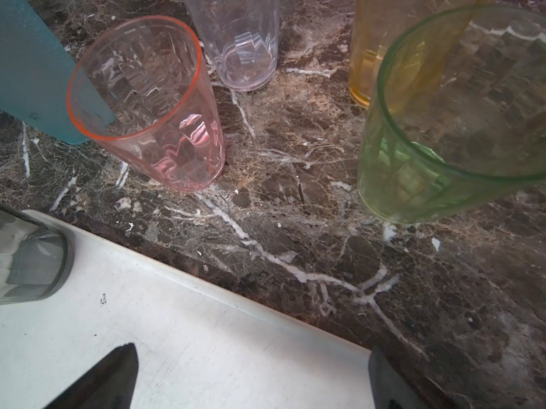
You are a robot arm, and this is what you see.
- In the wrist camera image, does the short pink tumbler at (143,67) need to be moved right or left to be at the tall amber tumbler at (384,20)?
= right
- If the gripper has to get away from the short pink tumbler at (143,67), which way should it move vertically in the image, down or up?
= down
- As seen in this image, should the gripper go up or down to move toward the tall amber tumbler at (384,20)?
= up
